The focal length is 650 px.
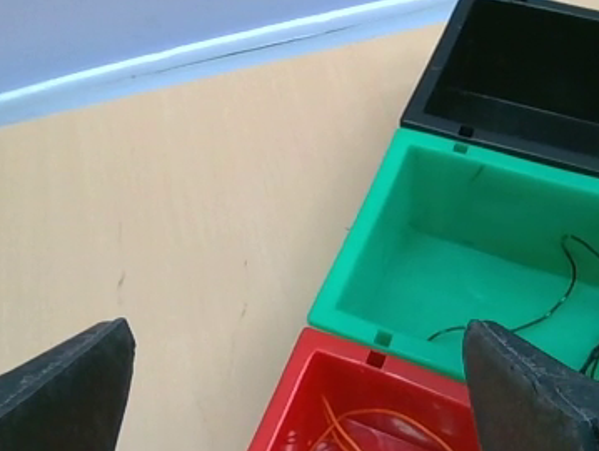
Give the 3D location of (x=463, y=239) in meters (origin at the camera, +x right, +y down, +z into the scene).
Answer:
(0.096, 0.008, 0.378)

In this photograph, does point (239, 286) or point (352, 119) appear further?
point (352, 119)

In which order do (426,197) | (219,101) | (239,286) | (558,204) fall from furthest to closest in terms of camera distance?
(219,101) > (239,286) > (426,197) > (558,204)

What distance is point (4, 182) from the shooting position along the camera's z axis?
0.454m

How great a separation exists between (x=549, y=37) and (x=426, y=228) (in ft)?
0.481

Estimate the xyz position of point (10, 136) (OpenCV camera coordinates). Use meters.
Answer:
(-0.207, -0.064, 0.478)

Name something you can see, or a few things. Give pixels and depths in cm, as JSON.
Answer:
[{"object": "table", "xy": [85, 221], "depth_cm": 42.7}]

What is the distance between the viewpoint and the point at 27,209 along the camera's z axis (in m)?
0.438

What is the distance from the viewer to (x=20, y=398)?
0.098 m

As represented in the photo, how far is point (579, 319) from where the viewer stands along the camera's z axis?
34.9 cm

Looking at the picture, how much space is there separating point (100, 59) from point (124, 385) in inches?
16.23

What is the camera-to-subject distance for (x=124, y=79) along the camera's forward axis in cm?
51.5

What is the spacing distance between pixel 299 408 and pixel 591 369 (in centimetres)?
16.2

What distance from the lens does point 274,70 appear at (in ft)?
1.595

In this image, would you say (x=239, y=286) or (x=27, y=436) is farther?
(x=239, y=286)

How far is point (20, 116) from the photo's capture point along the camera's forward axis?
50.0cm

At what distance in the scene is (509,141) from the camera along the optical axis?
32.5cm

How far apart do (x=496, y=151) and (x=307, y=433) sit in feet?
0.542
